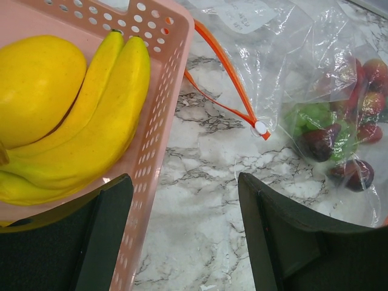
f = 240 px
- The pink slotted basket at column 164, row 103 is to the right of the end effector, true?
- Nope.
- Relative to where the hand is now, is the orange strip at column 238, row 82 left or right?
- My answer: right.
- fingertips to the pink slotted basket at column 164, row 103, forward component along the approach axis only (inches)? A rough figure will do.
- About 4 inches along the axis.
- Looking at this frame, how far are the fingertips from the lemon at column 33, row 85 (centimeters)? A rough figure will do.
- 15 centimeters away.
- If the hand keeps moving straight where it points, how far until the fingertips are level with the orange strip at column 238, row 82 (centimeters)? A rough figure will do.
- About 14 centimeters, forward only.
